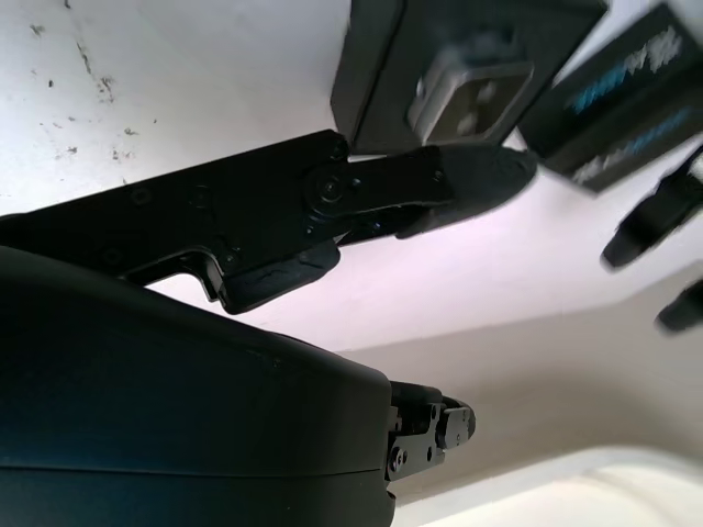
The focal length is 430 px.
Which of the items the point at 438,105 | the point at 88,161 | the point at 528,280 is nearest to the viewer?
the point at 438,105

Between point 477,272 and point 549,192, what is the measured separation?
0.537 ft

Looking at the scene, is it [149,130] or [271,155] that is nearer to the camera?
[271,155]

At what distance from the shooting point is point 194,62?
0.184 meters

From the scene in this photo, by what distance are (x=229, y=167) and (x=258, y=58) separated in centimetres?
13.2

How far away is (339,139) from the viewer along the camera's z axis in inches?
3.66

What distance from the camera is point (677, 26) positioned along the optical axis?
0.678 feet

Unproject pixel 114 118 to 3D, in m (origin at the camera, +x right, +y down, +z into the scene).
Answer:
(-0.115, -0.069, 0.200)

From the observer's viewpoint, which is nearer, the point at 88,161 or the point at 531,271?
the point at 88,161

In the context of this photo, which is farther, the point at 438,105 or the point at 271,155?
the point at 438,105

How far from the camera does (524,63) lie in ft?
0.578

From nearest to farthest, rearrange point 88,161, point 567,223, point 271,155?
1. point 271,155
2. point 88,161
3. point 567,223

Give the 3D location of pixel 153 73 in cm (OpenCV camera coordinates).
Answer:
(-8.9, -8.3, 18.5)

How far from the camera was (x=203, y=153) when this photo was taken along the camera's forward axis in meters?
0.233

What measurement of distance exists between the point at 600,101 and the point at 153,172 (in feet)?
0.810

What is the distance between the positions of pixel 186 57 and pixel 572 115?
7.92 inches

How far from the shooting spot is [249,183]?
0.083m

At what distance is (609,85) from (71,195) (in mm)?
299

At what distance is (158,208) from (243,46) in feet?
0.450

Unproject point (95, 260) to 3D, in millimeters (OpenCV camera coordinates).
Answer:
(-44, -1, 71)

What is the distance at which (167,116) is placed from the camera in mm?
207

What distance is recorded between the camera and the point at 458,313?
2.198 feet

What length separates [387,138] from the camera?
19.6 centimetres
